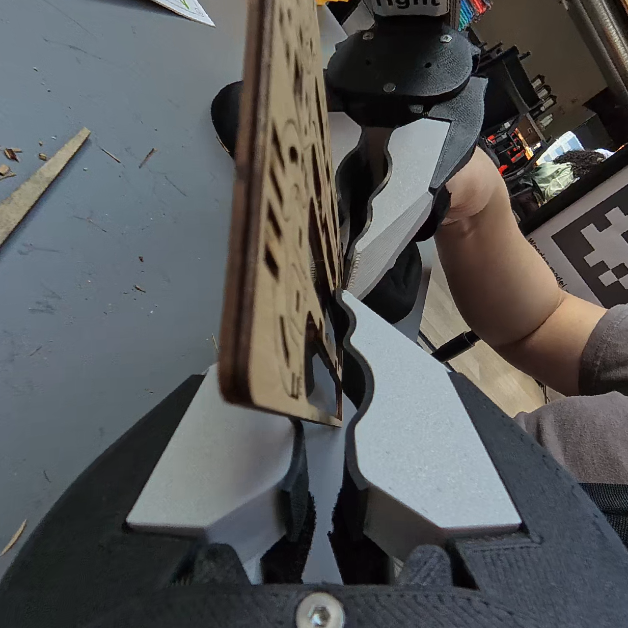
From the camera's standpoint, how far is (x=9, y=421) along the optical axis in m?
0.107

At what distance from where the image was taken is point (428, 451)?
0.074 m

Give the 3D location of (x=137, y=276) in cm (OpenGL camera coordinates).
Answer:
(-6.5, 1.3, -15.5)

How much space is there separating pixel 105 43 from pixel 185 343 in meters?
0.157

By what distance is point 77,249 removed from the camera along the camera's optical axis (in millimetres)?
144

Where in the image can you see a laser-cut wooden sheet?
[285,172]

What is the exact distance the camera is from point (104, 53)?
20.4 cm

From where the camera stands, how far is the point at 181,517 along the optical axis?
0.065 m

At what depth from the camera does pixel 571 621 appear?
0.163 ft

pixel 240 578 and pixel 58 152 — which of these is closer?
pixel 240 578

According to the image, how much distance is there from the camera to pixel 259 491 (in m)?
0.068

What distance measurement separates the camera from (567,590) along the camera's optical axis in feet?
0.173

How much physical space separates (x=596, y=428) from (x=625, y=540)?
0.267 feet

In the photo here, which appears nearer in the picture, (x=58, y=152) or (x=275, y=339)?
(x=275, y=339)

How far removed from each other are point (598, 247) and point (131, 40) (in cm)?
67.0

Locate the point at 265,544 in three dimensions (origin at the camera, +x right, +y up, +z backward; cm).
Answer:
(-0.8, -4.1, -7.1)

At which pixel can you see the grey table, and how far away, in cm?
(70, 176), 15.6 cm

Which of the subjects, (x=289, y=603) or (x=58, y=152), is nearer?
(x=289, y=603)

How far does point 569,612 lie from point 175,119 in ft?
0.793
